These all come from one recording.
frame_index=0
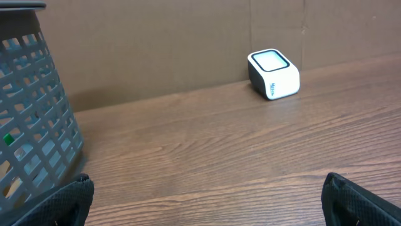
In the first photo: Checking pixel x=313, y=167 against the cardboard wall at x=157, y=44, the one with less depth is pixel x=313, y=167.
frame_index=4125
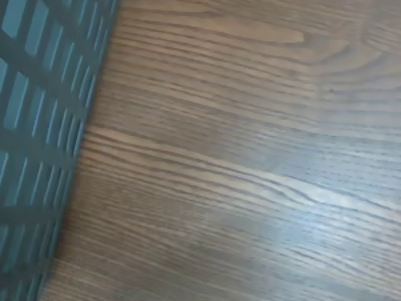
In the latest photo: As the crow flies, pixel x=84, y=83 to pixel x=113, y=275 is 15.4 centimetres.
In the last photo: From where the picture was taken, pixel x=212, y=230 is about 34.8 centimetres away.
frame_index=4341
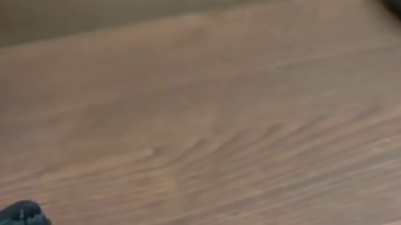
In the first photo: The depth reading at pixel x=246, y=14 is 53.9 centimetres.
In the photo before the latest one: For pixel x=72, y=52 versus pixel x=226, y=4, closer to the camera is pixel x=72, y=52.
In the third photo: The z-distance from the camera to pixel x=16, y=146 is 47.7 centimetres.
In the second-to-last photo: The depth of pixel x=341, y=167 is 34.8 centimetres.
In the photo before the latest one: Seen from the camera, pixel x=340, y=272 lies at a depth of 33.6 centimetres.
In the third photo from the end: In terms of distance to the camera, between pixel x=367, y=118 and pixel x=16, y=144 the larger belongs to pixel x=367, y=118.
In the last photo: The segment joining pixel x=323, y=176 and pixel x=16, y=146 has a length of 27.0 centimetres.
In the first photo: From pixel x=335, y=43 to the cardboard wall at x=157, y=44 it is 51.5 centimetres.
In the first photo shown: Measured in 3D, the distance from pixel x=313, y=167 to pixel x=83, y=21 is 62.8 centimetres.
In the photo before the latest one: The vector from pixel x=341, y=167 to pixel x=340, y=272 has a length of 8.3 centimetres.
